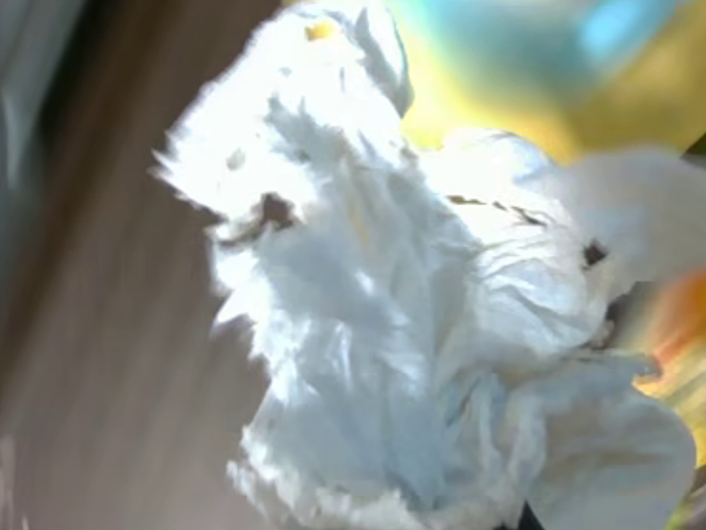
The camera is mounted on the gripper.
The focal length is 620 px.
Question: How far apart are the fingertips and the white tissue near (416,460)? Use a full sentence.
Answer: The distance from the fingertips to the white tissue near (416,460) is 2.3 centimeters.

